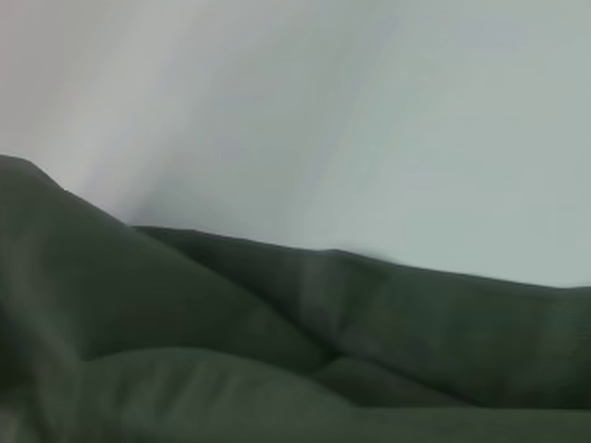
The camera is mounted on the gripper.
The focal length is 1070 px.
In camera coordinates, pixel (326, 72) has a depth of 50.7 cm.
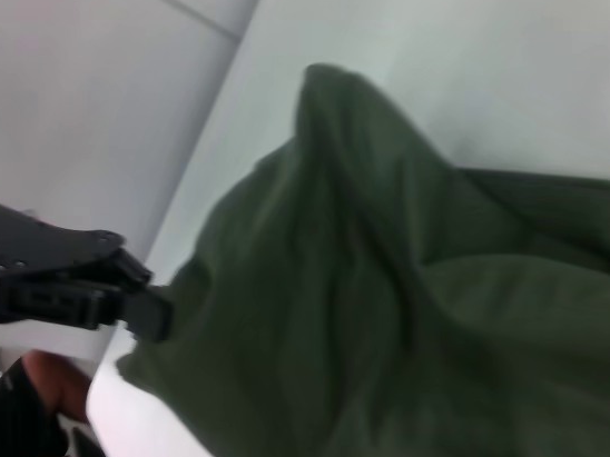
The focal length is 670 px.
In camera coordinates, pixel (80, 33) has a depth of 68.2 cm.
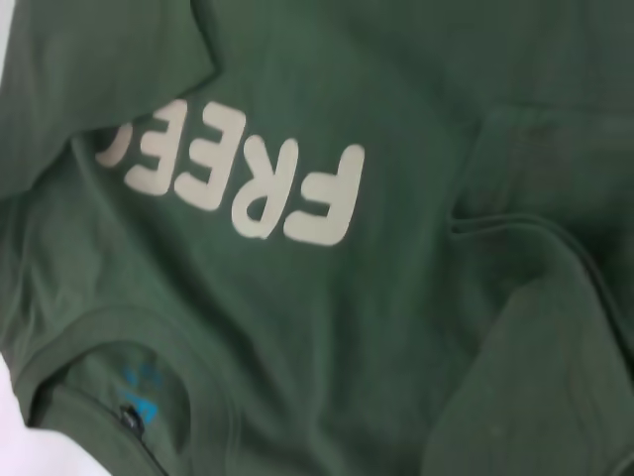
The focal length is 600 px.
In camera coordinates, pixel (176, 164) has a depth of 33.1 cm.
